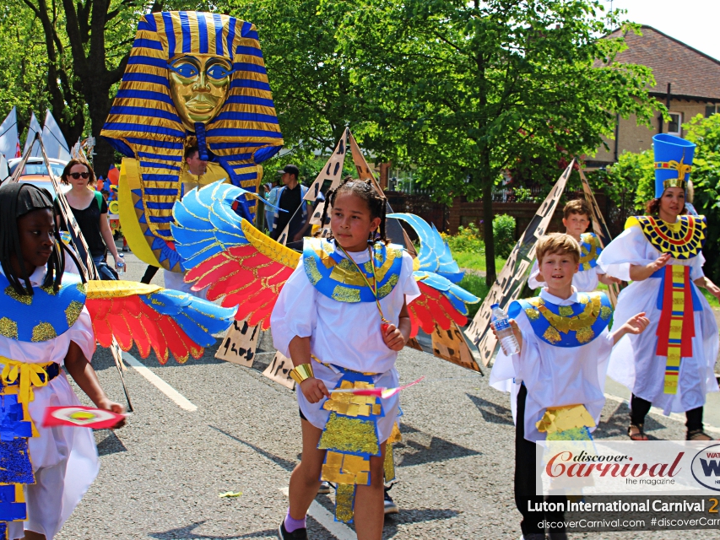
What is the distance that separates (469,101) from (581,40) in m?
1.69

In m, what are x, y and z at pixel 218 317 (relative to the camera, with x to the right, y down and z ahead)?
(-0.65, 0.22, 3.43)

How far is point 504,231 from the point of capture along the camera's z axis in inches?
741

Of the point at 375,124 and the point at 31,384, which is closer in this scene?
the point at 31,384

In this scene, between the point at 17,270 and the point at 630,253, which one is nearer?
the point at 17,270

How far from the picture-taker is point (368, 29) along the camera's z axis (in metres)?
11.0

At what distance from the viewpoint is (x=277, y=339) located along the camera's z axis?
10.0 feet

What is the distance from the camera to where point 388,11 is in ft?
35.4

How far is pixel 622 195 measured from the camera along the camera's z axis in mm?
16078

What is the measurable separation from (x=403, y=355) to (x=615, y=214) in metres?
11.9

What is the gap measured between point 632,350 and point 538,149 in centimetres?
580

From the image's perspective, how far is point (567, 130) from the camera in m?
10.5

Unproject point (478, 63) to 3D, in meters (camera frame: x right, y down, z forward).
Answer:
(1.67, -2.92, 10.59)

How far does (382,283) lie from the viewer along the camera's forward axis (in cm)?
308

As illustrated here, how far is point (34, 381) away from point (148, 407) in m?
2.78

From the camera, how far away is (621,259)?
5073 mm

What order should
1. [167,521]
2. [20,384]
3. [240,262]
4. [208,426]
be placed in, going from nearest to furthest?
[20,384] → [167,521] → [240,262] → [208,426]

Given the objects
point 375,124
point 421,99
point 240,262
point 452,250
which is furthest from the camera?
point 452,250

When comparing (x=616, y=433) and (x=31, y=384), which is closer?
(x=31, y=384)

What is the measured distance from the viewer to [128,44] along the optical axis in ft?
87.8

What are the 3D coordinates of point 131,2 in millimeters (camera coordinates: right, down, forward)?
(-7664, -8951, 25131)

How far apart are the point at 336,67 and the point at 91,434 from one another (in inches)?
615

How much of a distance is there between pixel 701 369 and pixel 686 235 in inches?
35.8
